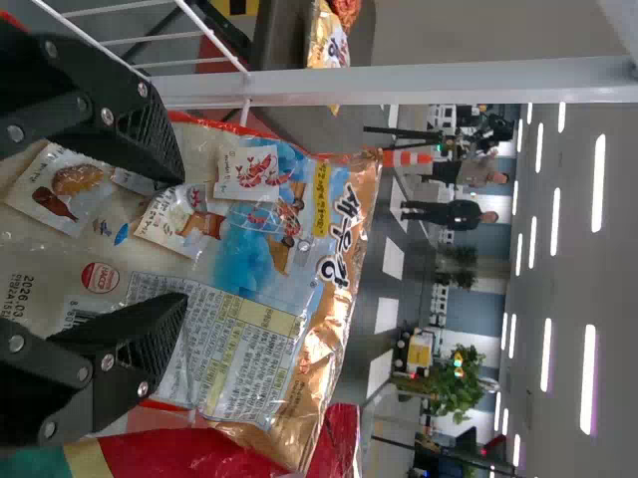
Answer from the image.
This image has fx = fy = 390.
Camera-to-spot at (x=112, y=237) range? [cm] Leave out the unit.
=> 17
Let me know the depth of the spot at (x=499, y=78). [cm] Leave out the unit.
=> 19
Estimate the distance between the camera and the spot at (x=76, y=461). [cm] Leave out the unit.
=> 17
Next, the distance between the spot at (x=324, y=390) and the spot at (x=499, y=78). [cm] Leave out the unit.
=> 17
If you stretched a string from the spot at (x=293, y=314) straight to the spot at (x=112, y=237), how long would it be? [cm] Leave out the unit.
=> 8
